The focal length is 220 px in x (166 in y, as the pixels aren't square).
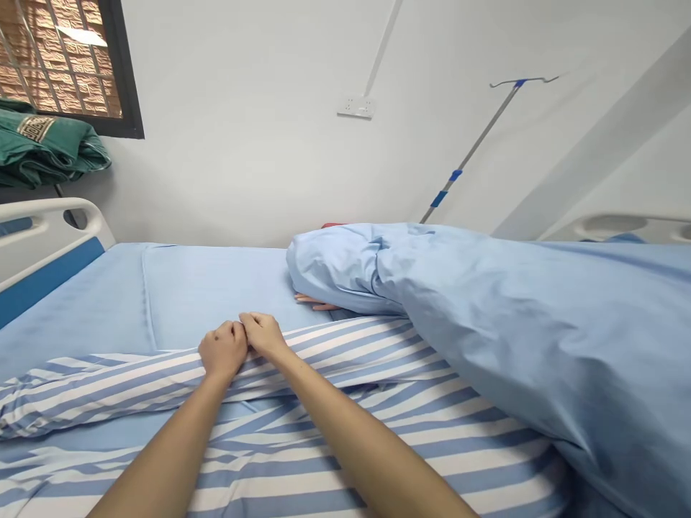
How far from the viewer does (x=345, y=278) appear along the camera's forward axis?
0.518 meters

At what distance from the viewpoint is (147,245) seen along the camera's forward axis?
0.678 metres

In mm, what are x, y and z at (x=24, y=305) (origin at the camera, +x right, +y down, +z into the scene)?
(-714, 144, 296)

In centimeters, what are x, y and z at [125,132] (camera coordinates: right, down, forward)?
(-96.5, -77.9, 74.6)

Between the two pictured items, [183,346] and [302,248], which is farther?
[302,248]

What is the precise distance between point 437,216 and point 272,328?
1335 mm

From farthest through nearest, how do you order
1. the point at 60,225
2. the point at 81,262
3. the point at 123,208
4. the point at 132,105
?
the point at 123,208, the point at 132,105, the point at 81,262, the point at 60,225

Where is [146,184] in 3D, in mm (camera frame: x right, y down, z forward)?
(-970, -510, 867)

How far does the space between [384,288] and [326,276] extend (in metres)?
0.125

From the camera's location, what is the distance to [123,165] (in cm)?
80.7

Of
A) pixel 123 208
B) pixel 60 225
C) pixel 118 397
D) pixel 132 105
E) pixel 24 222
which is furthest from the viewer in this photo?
pixel 123 208

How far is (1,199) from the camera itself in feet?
1.611

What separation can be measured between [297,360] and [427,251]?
336 millimetres

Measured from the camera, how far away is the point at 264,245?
46.06 inches

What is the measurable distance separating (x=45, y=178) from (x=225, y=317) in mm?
1136

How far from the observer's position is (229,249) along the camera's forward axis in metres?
0.826

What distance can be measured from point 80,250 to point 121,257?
11.7 cm

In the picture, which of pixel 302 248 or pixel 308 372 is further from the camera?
pixel 302 248

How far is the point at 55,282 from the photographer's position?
1.261 ft

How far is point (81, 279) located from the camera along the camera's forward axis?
435mm

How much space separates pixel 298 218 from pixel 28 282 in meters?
1.067

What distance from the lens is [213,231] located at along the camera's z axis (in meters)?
1.059

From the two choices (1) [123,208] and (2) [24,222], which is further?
(1) [123,208]
